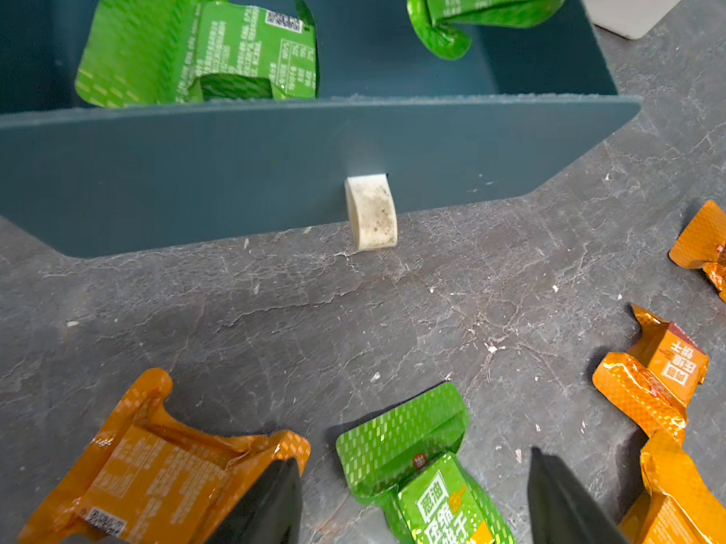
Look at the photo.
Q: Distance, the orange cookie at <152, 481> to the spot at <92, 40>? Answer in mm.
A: 147mm
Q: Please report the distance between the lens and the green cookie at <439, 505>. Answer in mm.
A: 180mm
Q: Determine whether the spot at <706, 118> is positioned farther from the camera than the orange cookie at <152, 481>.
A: yes
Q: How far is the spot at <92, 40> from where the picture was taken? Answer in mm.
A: 134mm
